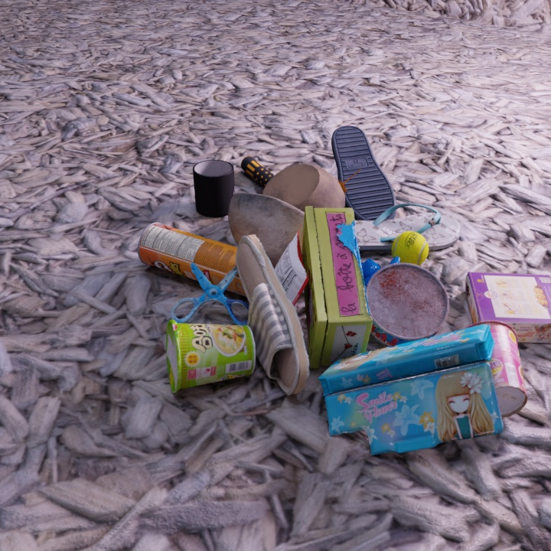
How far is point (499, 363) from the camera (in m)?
0.919
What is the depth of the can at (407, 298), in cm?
107.3
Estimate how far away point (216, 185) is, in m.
1.350
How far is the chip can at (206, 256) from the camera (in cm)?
116.9
